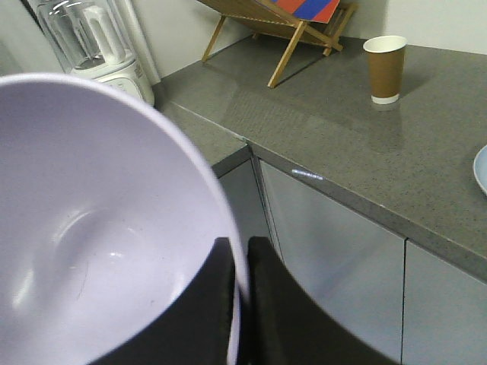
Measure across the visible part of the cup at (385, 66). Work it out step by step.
Physical size ≈ 14.5 cm
Edge pixels: (385, 36), (385, 103)
Size in the image = 103 − 36 = 67 px
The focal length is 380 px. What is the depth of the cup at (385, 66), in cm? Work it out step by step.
Depth = focal length × physical size / size in the image = 380 × 14.5 / 67 = 82.2 cm
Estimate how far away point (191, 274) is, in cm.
15.4
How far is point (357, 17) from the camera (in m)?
1.201
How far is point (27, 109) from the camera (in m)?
0.128
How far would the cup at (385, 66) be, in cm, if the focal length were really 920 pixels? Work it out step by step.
Depth = focal length × physical size / size in the image = 920 × 14.5 / 67 = 199.1 cm
